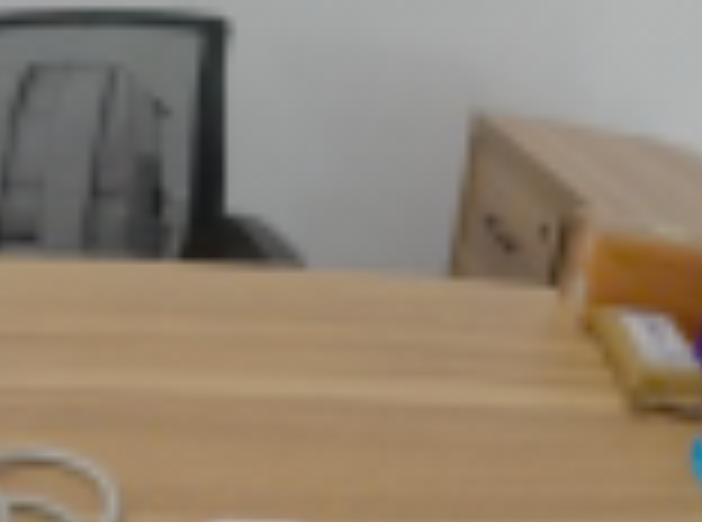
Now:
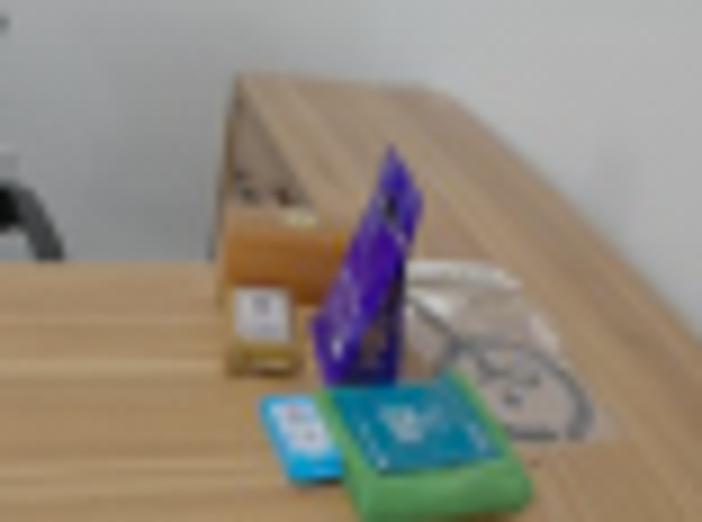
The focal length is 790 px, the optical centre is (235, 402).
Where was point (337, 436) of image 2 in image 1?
out of view
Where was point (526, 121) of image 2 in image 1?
out of view
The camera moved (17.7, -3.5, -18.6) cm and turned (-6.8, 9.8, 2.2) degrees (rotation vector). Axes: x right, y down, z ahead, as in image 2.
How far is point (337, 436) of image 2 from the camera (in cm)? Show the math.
Match in image 1: out of view, so can't triangulate
Depth by eye ≈ 60.3 cm
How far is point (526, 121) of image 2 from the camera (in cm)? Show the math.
Match in image 1: out of view, so can't triangulate
Depth by eye ≈ 128.3 cm
